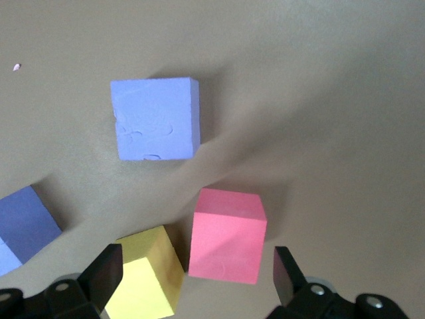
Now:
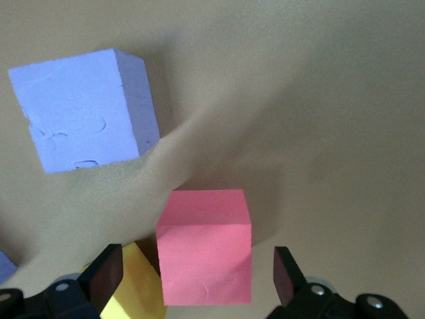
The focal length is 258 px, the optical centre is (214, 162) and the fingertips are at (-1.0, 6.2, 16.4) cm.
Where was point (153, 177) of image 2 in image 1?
[188, 174]
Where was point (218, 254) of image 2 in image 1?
[238, 241]
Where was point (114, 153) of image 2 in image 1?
[174, 152]
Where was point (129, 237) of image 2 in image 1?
[159, 221]
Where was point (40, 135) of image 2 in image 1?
[122, 131]
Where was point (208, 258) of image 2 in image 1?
[229, 243]
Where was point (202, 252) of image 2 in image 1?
[225, 238]
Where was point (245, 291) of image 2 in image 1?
[253, 273]
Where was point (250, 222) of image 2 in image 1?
[265, 219]
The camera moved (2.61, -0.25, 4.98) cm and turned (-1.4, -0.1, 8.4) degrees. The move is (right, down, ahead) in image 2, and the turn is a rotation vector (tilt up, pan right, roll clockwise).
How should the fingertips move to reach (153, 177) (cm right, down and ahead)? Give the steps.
Same point in image 1: (188, 174)
Lens distortion: small
With the camera's turn undone = (188, 174) rotated by (1.4, 0.1, -8.4) degrees = (190, 171)
Disparity in x = 190 - 153 = 37 px
Pixels from centre = 190 - 214 = -24 px
Depth = (focal length × move right - pixels from centre × move ahead) / disparity = (258 × 2.61 - (-24) × 4.98) / 37 = (673.38 - (-119.52)) / 37 = 792.9 / 37 = 21.4 cm
Right of the camera = (x - centre x) × depth / focal length = (153 - 214) × 21.4 / 258 = -5.1 cm
Down from the camera = (y - centre y) × depth / focal length = (177 - 162) × 21.4 / 258 = 1.2 cm
From the fingertips = (right, down, depth) - fingertips = (-5.1, 1.2, 21.4) - (-1.0, 6.2, 16.4) = (-4.1, -5.0, 5.0) cm
Between the fingers? no
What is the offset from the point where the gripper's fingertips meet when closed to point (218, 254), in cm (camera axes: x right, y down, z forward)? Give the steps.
Same point in image 1: (238, 241)
Lens distortion: small
With the camera's turn undone = (238, 241) rotated by (1.4, 0.1, -8.4) degrees = (249, 230)
Disparity in x = 249 - 218 = 31 px
Pixels from centre = 249 - 214 = 35 px
Depth = (focal length × move right - pixels from centre × move ahead) / disparity = (258 × 2.61 - 35 × 4.98) / 31 = (673.38 - 174.3) / 31 = 499.08 / 31 = 16.1 cm
Right of the camera = (x - centre x) × depth / focal length = (218 - 214) × 16.1 / 258 = 0.2 cm
Down from the camera = (y - centre y) × depth / focal length = (254 - 162) × 16.1 / 258 = 5.7 cm
From the fingertips = (right, down, depth) - fingertips = (0.2, 5.7, 16.1) - (-1.0, 6.2, 16.4) = (1.2, -0.5, -0.3) cm
Between the fingers? yes
